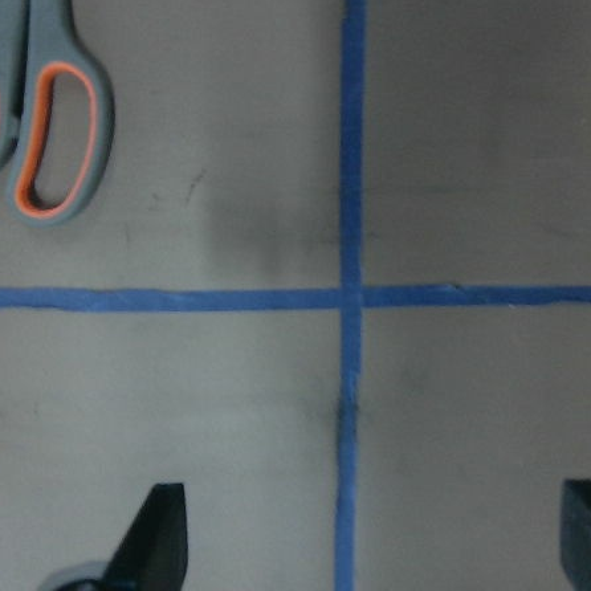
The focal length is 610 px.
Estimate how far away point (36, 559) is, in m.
0.304
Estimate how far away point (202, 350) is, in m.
0.288
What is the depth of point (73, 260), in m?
0.276
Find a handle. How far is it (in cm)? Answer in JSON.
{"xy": [57, 53], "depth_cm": 25.5}
